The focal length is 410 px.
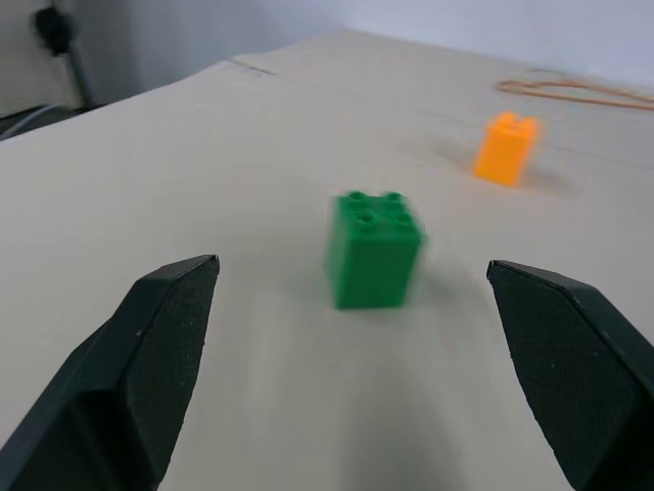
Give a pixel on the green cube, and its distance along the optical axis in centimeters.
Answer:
(373, 250), 14.8 centimeters

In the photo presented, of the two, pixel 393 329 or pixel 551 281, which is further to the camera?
pixel 393 329

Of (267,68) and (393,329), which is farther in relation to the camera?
(267,68)

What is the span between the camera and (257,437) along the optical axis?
0.11 metres

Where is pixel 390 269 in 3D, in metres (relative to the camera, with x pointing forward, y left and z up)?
(0.154, -0.024, -0.009)

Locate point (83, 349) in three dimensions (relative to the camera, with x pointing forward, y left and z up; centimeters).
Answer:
(6.1, 3.8, -1.6)

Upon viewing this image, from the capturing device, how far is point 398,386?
130 mm

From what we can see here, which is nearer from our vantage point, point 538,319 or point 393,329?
point 538,319

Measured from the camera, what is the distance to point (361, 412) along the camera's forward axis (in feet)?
0.40

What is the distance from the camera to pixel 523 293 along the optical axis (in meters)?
0.09

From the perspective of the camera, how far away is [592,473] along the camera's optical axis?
6.4 centimetres

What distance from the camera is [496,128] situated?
258 mm

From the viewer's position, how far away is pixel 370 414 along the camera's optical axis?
12.1 cm

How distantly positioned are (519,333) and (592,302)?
0.02 metres

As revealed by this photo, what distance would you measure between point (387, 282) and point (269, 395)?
0.204 feet

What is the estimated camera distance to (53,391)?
0.188 ft

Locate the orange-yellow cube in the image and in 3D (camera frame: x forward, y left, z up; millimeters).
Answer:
(506, 147), at (258, -116, 64)

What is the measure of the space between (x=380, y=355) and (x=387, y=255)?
36 millimetres

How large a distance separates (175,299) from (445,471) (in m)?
0.09
